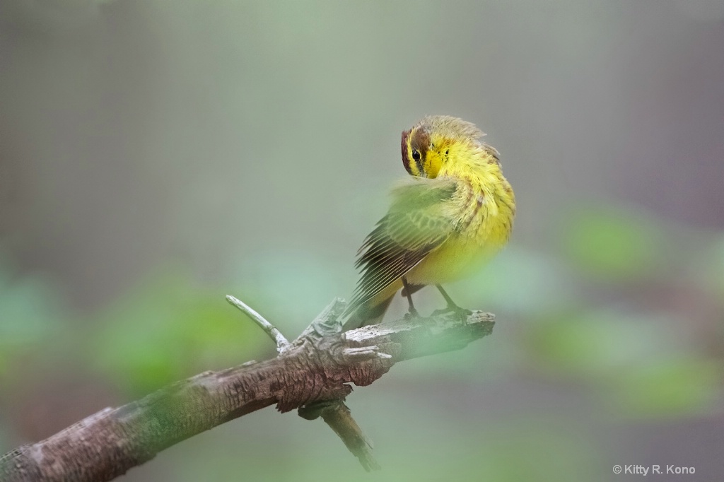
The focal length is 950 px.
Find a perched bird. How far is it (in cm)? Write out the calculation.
Position in the image: (434, 218)
Edges: (351, 328), (483, 134)
Size in the image = √((483 − 351)² + (328 − 134)²) = 235 px
Physical size ≈ 9.5 cm
Distance = focal length × physical size ÷ size in the image = 950 × 9.5 ÷ 235 = 38.4 cm
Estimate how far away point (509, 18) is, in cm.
40.7
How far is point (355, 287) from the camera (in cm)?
37.4
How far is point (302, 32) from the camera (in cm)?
40.4
